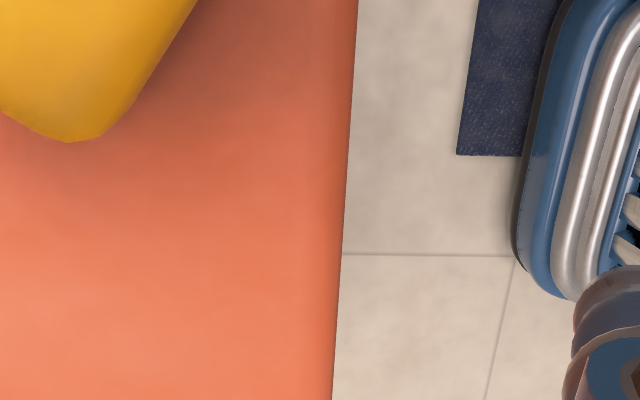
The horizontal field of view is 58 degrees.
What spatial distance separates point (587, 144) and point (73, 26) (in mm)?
801

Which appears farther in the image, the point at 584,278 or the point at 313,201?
the point at 584,278

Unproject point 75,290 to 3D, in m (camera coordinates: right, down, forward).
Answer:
(-0.076, 0.028, 0.178)

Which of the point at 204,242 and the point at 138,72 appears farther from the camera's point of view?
the point at 204,242

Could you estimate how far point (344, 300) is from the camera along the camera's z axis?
1.11 m

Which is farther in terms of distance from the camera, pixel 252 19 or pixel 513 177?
pixel 513 177

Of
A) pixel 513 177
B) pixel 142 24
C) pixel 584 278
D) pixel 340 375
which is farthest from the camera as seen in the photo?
pixel 340 375

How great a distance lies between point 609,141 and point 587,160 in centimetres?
4.4

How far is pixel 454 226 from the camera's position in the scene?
41.20 inches

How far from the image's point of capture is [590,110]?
2.564ft

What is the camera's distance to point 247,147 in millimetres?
160

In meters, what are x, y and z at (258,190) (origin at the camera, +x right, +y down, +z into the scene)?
(-0.018, -0.003, 0.166)

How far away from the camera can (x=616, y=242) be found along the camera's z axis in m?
0.79

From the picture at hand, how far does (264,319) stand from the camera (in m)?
0.19

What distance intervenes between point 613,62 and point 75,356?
75.7 cm

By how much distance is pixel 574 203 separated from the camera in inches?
32.74

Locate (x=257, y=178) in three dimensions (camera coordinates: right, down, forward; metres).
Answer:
(-0.018, -0.006, 0.165)

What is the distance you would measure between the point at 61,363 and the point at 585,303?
0.532 feet

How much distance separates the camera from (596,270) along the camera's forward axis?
835 mm

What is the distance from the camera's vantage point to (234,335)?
18.8 centimetres

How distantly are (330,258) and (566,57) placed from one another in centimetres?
75.3

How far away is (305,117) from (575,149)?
0.76 m

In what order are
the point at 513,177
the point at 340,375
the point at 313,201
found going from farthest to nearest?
1. the point at 340,375
2. the point at 513,177
3. the point at 313,201
